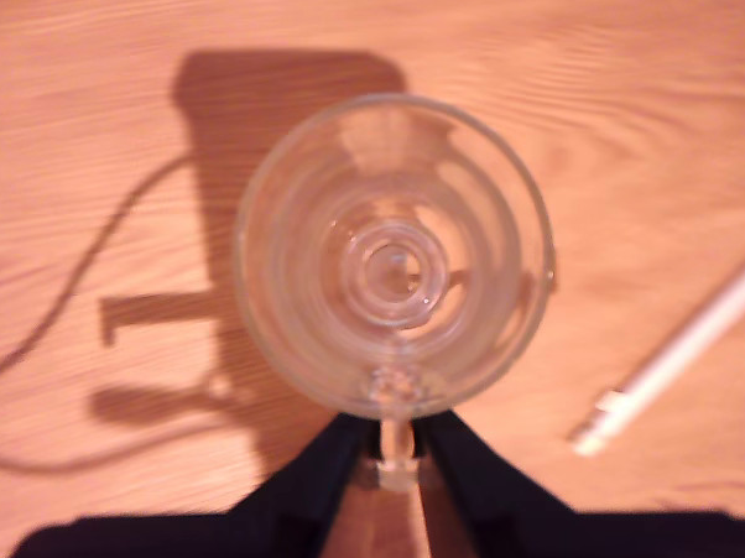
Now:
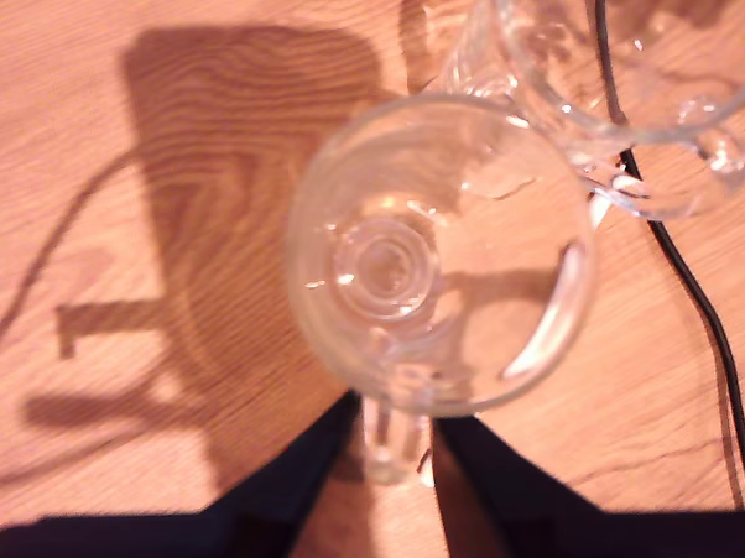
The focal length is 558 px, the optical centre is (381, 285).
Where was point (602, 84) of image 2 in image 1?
out of view
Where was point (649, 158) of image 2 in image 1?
out of view
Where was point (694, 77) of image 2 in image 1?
out of view
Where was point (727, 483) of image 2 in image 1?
out of view
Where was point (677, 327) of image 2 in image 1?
out of view
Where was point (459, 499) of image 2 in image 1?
on the gripper
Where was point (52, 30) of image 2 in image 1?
out of view
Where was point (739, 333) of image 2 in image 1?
out of view
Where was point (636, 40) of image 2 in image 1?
out of view
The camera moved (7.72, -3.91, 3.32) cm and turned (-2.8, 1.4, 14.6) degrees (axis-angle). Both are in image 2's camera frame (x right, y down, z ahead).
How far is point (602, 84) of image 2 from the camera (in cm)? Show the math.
Match in image 1: out of view, so can't triangulate
Depth ≈ 23.3 cm
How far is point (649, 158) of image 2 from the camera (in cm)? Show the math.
Match in image 1: out of view, so can't triangulate
Depth ≈ 23.6 cm
